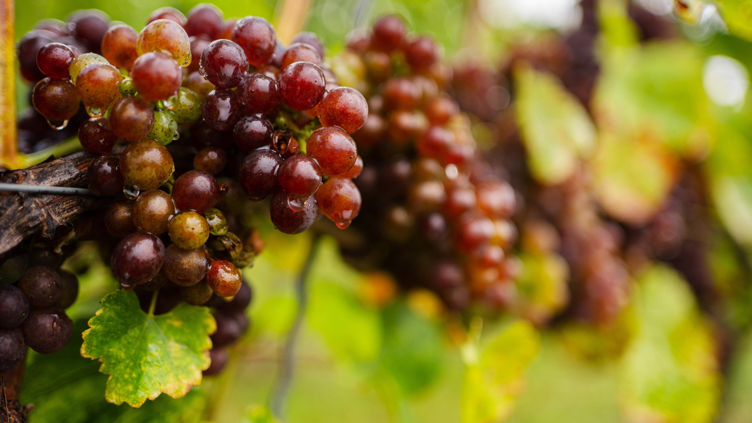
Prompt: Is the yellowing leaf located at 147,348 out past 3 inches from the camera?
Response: Yes.

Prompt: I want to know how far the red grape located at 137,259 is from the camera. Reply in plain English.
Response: 5.1 inches from the camera.

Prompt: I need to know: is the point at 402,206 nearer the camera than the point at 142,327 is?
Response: No.

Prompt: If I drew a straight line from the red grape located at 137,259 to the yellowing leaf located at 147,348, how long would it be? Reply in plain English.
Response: The distance is about 1.7 inches.

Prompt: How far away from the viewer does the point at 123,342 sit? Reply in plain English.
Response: It's roughly 6.1 inches from the lens.

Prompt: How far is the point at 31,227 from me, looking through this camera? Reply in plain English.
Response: Around 5.4 inches.

